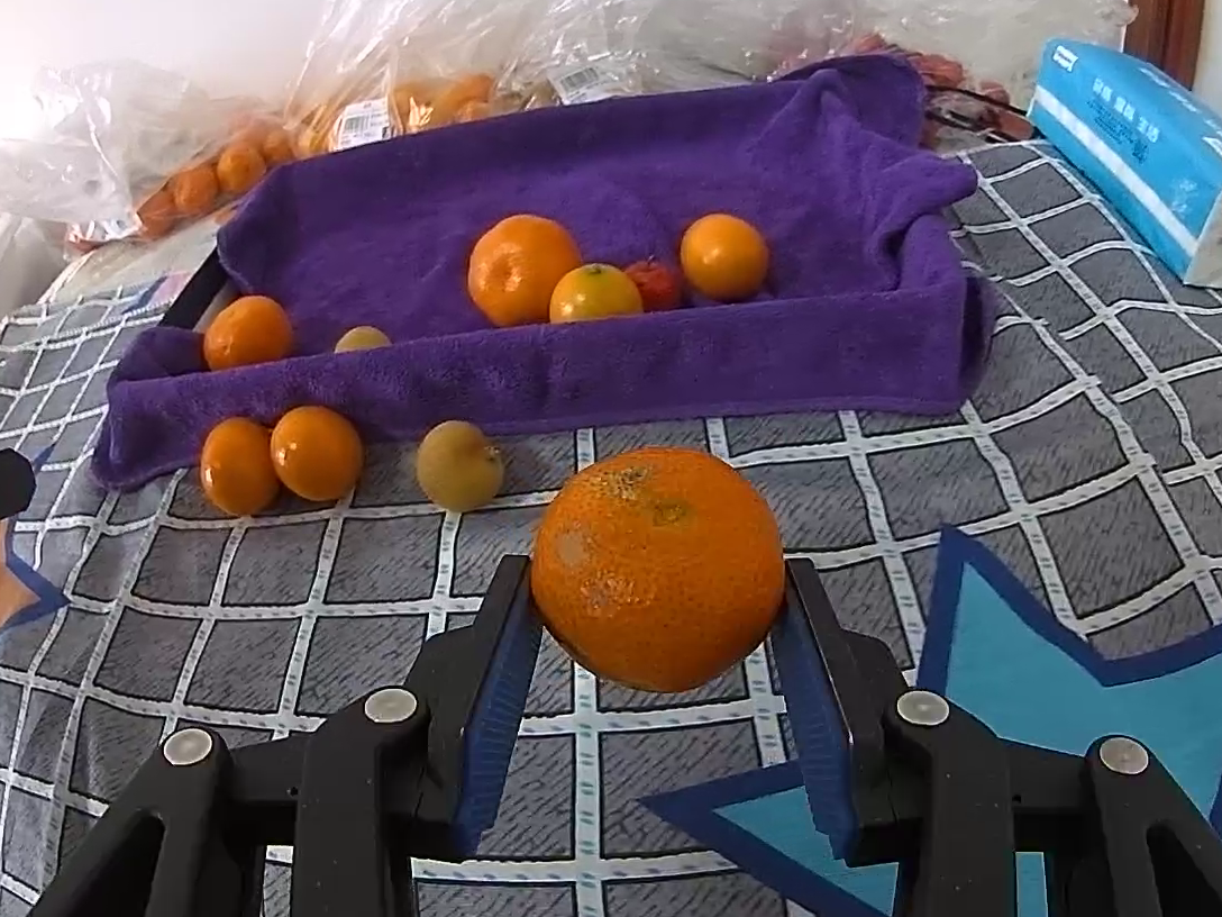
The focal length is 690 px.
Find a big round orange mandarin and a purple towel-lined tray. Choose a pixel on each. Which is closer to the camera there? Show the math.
Big round orange mandarin: at (658, 571), depth ≈ 9.8 cm
Purple towel-lined tray: at (555, 378), depth ≈ 21.4 cm
Compare the depths: 9.8 < 21.4
Answer: big round orange mandarin
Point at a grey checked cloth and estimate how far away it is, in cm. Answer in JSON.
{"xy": [1150, 445], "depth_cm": 18.2}
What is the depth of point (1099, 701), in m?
0.133
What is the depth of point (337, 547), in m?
0.201
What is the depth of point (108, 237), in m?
0.392
